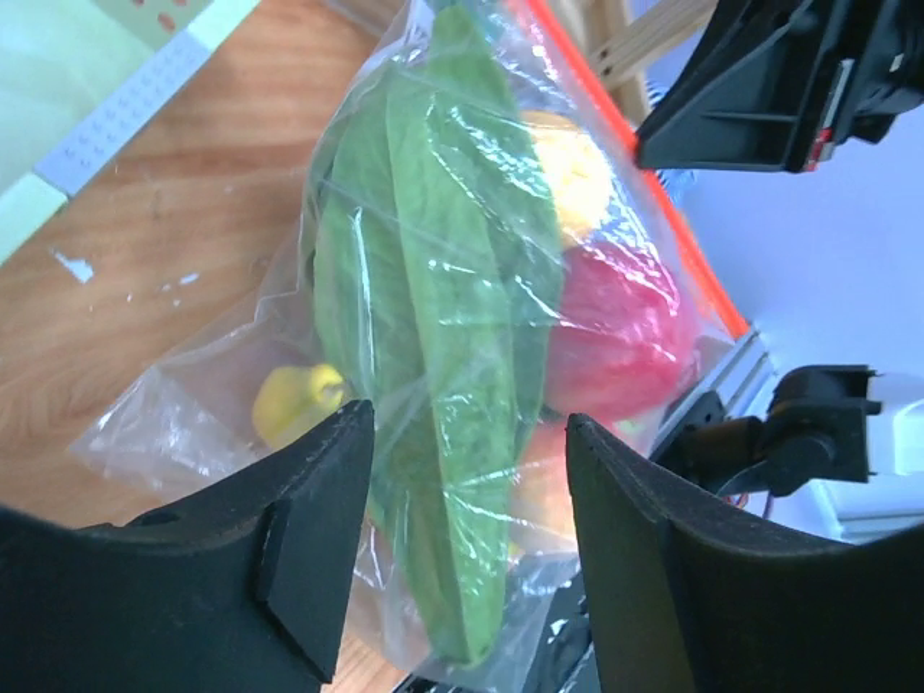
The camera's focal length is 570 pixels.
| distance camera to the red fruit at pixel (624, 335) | 8.7 inches |
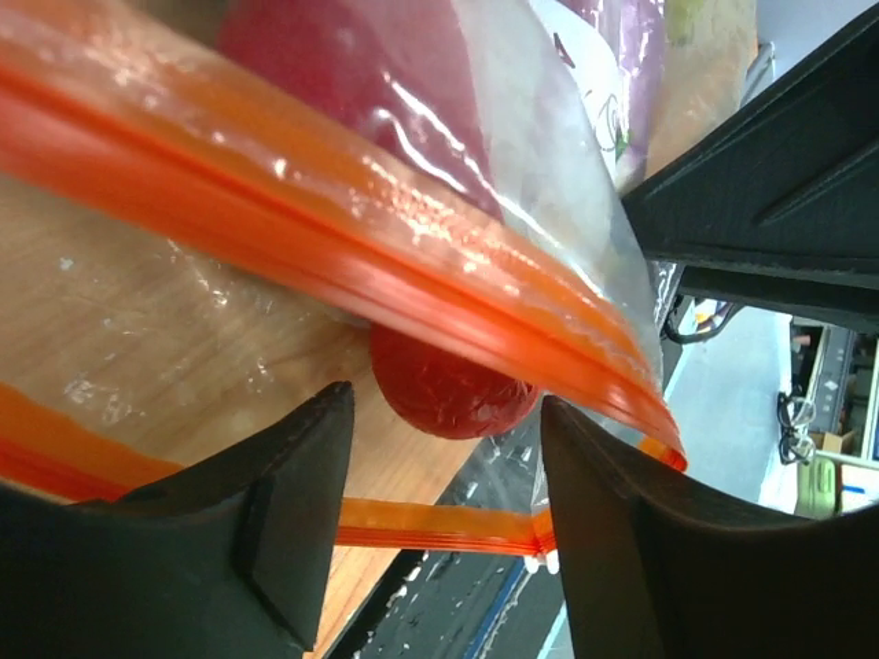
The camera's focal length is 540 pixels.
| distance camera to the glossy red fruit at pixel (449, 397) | 5.4 inches |
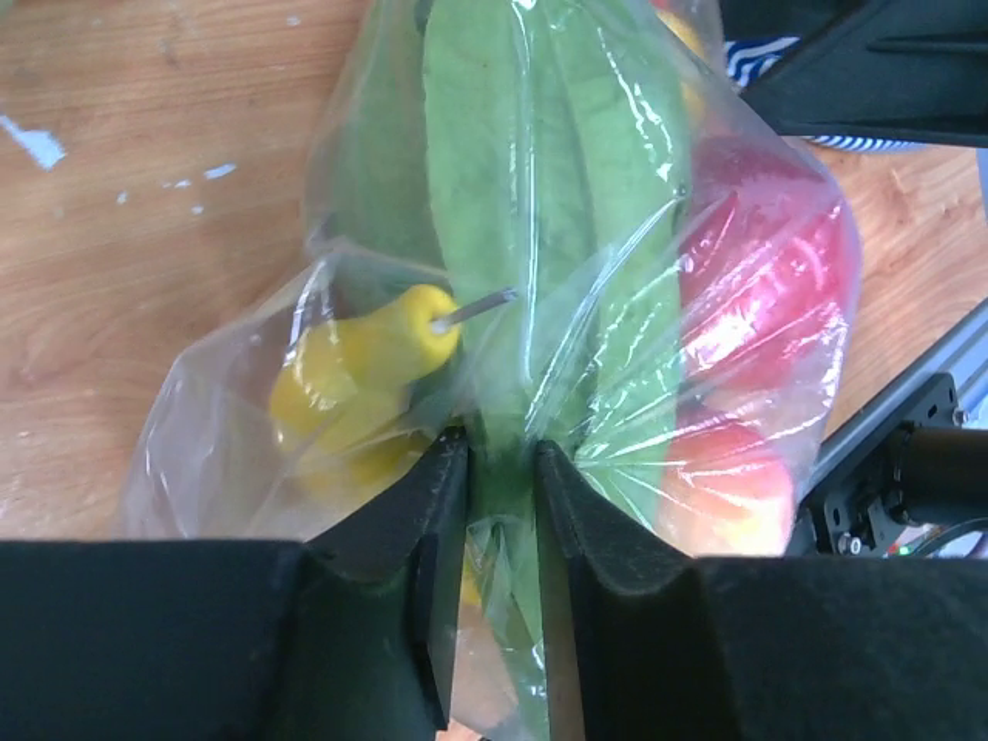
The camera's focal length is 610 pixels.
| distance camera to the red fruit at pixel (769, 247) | 6.5 inches |
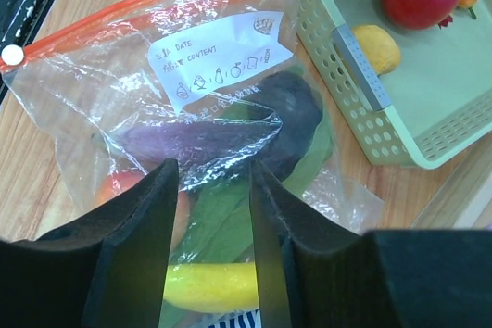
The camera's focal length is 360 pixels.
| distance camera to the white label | 10.9 inches |
